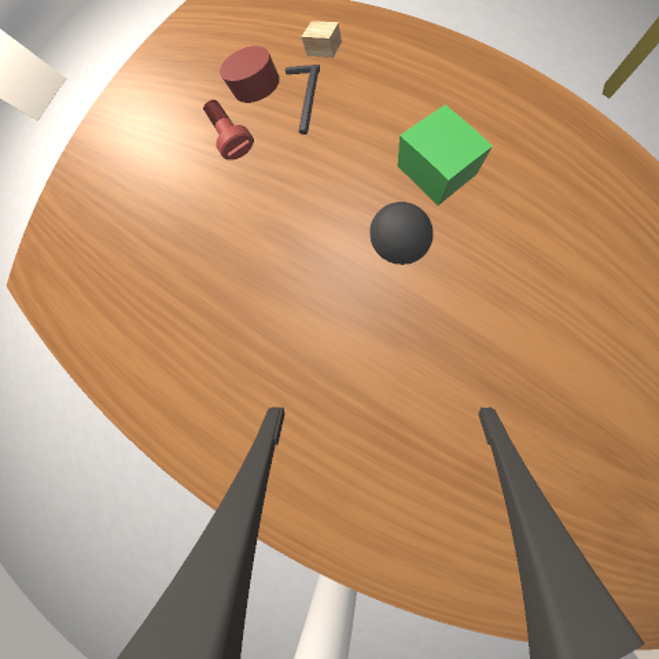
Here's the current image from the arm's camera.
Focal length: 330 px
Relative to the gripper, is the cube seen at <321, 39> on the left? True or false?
True
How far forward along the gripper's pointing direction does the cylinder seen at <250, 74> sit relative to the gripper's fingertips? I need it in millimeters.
Around 208 millimeters forward.
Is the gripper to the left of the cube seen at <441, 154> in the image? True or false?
True
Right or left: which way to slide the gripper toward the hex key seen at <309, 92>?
Left, I think.
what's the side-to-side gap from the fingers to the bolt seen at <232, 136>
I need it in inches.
About 4.4 inches to the left.
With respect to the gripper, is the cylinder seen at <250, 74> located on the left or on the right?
Left.
